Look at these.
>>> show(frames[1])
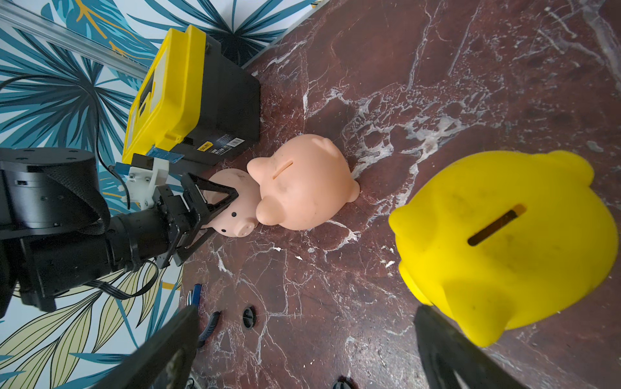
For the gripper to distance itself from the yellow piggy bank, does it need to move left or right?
Left
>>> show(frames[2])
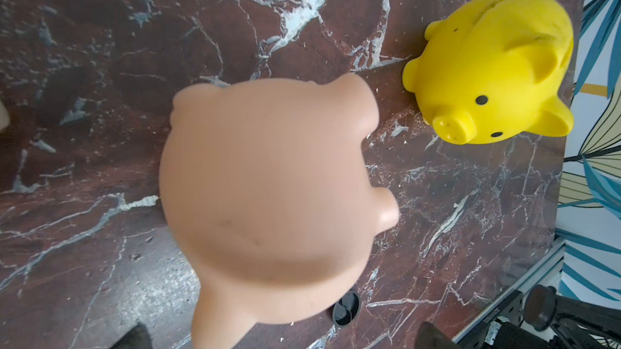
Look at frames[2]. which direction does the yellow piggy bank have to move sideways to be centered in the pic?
Left
